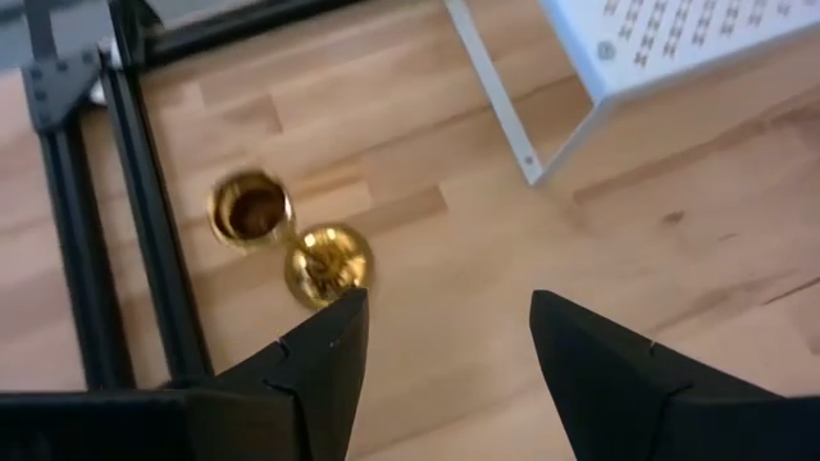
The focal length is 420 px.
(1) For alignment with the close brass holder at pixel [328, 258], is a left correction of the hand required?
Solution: yes
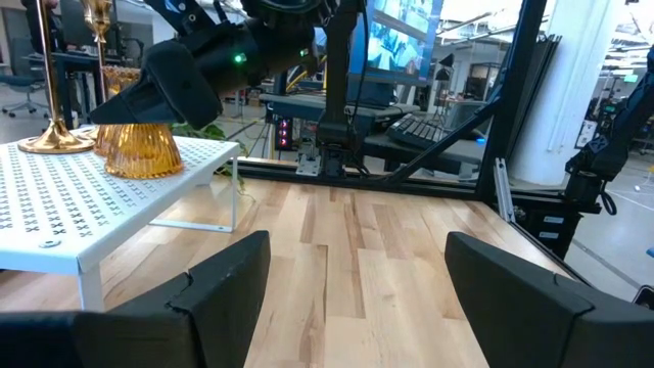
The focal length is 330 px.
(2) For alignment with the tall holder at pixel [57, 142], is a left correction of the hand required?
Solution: yes
